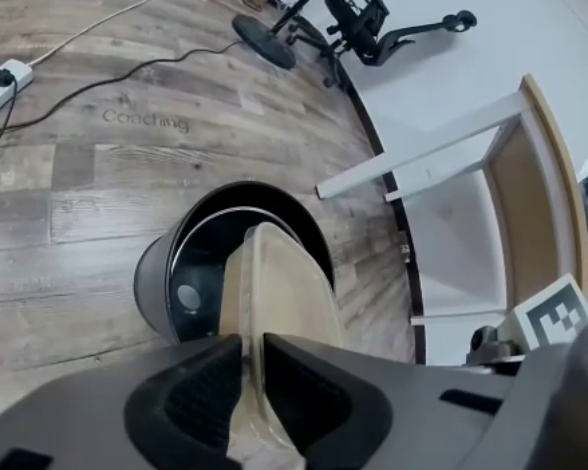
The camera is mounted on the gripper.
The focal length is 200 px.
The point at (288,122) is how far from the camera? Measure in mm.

780mm

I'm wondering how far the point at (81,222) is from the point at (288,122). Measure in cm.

78.1cm

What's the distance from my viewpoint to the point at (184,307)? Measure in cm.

33.4cm

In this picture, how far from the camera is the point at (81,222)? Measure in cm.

23.9cm

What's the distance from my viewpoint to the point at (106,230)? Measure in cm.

27.2cm

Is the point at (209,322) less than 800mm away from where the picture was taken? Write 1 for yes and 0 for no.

1

